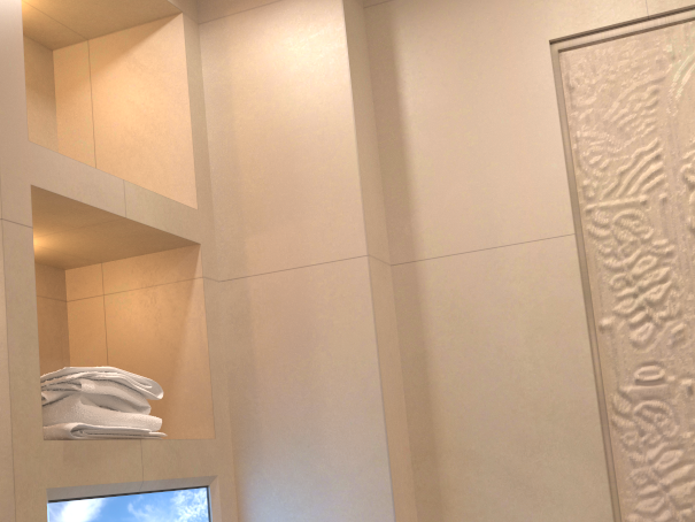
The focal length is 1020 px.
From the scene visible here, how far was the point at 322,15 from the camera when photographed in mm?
2382

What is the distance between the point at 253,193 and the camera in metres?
2.38

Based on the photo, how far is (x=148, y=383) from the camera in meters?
2.06

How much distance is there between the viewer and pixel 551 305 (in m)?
2.24

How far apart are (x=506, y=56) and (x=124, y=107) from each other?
0.90 m

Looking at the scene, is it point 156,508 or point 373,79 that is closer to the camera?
point 156,508

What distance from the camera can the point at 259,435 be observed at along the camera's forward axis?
227 cm

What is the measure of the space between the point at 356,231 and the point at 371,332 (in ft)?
0.75

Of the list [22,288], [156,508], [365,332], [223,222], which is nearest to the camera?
[22,288]

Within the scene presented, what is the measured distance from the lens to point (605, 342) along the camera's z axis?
2.21m

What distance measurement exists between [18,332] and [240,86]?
0.98 metres

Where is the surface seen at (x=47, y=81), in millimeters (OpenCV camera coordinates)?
(-740, -443, 2512)

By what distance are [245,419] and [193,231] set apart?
0.44 metres

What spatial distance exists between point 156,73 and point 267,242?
492 mm

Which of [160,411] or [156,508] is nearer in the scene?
[156,508]

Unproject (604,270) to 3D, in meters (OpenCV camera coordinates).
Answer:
(0.56, 0.02, 2.24)

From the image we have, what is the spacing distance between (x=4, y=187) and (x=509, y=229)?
1116 mm

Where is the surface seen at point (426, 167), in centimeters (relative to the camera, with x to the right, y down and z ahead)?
(18, -22, 239)

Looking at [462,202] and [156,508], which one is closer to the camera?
[156,508]

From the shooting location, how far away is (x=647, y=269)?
2.20m

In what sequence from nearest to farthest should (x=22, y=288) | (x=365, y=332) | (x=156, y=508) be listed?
(x=22, y=288) < (x=156, y=508) < (x=365, y=332)

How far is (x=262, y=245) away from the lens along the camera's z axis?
2.35m

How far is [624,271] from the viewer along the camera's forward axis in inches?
87.4
